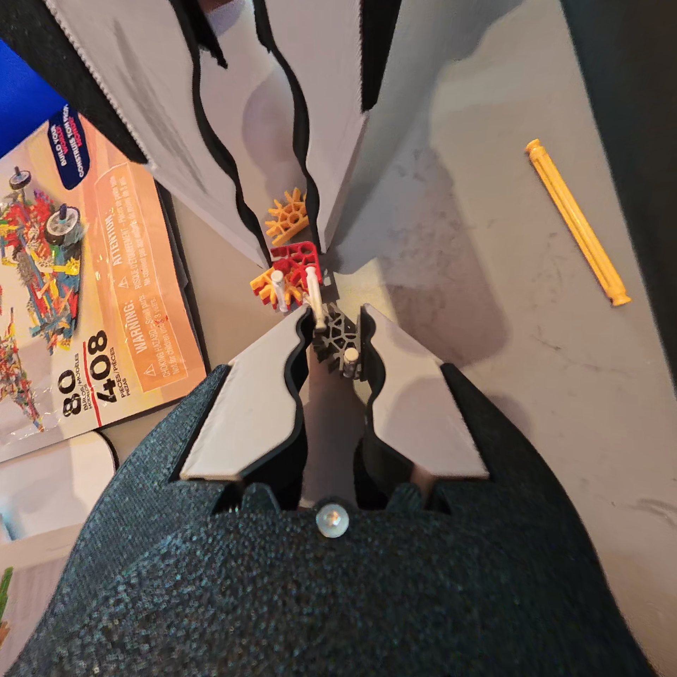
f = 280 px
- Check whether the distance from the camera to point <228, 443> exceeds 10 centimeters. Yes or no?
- no
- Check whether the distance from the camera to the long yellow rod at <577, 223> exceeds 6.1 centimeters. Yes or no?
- yes
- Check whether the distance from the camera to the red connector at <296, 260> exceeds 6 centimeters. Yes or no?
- yes
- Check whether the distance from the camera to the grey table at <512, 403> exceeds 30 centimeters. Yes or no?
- no
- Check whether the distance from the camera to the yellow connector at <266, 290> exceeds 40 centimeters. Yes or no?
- no
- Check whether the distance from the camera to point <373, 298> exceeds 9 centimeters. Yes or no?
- yes
